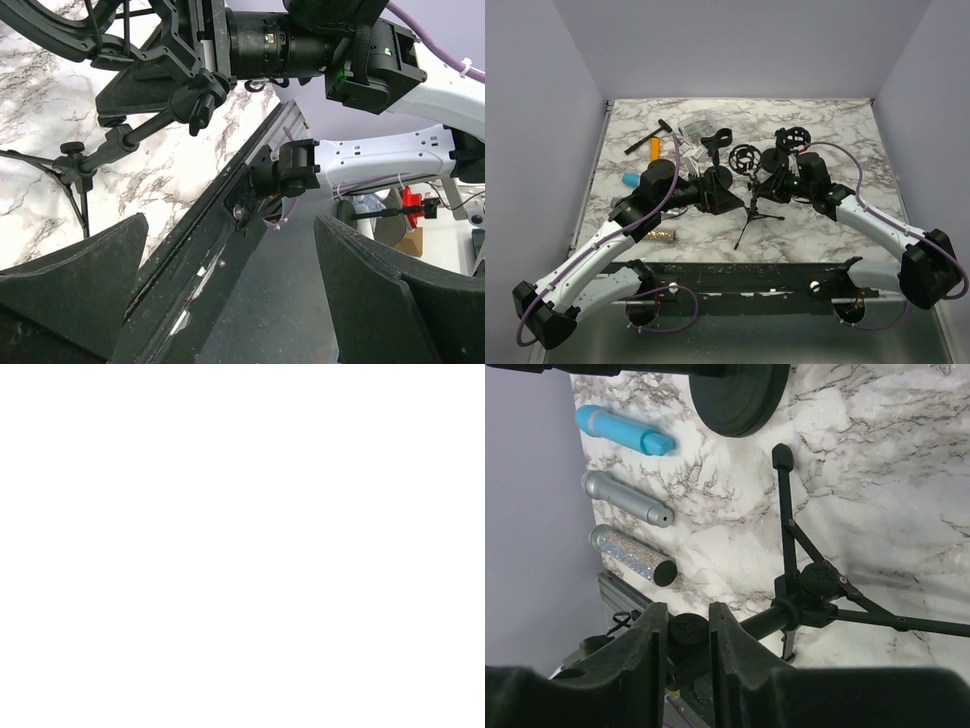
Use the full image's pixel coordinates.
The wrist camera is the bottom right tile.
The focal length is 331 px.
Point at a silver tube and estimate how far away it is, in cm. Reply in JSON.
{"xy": [627, 499], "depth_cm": 45.8}
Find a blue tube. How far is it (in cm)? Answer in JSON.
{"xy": [622, 430], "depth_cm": 41.3}
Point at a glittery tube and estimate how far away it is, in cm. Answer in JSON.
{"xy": [635, 555], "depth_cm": 47.5}
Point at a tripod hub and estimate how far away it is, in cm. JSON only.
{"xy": [815, 585], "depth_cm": 19.9}
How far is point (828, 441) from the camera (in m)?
0.227
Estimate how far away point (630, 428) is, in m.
0.402
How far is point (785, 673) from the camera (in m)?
0.038
